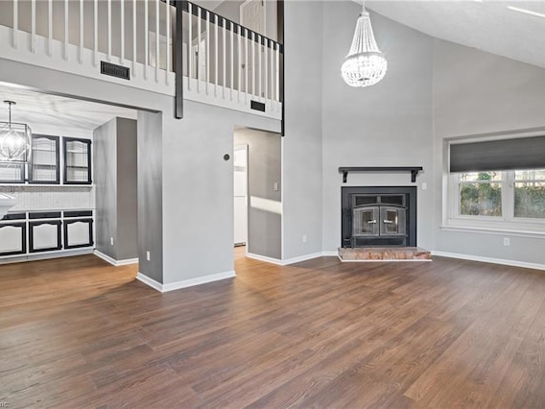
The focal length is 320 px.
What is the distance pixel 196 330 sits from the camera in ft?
9.02

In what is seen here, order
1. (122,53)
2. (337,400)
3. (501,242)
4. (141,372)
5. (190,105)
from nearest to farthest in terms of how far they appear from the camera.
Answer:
(337,400) → (141,372) → (122,53) → (190,105) → (501,242)

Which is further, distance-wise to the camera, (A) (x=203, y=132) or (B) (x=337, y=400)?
(A) (x=203, y=132)

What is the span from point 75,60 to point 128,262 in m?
3.19

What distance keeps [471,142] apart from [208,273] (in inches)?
188

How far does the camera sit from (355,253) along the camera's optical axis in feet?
17.6

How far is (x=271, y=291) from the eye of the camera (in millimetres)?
3805

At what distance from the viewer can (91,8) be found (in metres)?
5.05

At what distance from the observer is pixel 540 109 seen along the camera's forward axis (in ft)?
14.9

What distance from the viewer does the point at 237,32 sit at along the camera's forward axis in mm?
4477

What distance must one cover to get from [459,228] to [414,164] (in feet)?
4.37

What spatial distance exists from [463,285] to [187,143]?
12.6 feet

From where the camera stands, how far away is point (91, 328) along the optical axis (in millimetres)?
2802

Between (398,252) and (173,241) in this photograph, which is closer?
(173,241)

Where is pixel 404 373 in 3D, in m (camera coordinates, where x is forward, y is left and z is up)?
(2.05, -0.85, -1.09)

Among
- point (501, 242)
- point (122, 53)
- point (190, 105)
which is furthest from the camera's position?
point (501, 242)

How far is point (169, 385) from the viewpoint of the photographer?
198 cm

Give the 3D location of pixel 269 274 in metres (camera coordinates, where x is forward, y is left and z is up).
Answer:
(4.62, 0.04, -0.99)

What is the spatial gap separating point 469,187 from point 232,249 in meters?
4.19

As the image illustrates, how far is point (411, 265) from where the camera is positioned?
4.98 m

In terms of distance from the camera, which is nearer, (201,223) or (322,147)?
(201,223)

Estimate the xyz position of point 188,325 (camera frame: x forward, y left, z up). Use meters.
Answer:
(2.85, 0.73, -1.06)

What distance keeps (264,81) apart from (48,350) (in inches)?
168
